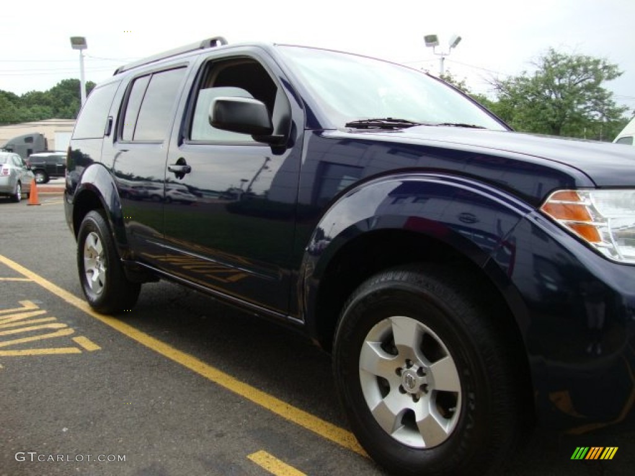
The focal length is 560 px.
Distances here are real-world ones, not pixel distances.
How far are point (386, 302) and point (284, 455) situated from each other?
0.88 metres

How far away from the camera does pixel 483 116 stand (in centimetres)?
356

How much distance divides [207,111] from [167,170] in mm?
441

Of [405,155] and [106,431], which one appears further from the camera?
[106,431]

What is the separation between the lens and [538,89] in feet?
100

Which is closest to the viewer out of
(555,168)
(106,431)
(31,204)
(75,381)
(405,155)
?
(555,168)

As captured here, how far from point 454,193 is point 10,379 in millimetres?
2827

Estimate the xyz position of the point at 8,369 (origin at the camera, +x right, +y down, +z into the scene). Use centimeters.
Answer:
(-191, 81, 344)

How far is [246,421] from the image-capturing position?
2797 mm

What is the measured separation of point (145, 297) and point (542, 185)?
13.6 ft

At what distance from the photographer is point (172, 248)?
3461mm

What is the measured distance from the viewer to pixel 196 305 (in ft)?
16.2

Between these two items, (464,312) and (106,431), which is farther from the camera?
(106,431)

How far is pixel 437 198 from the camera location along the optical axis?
79.6 inches

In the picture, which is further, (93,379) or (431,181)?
(93,379)

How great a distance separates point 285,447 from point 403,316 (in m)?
0.91

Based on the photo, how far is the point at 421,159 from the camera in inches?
83.8

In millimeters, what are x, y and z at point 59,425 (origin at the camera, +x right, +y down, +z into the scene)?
(-1263, 919, 2729)

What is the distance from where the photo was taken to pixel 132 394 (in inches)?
122

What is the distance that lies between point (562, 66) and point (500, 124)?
31.1 m

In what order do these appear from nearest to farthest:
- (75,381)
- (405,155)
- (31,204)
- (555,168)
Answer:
(555,168) < (405,155) < (75,381) < (31,204)

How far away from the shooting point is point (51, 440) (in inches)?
102

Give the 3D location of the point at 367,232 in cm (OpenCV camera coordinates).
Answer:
(20, -2, 223)
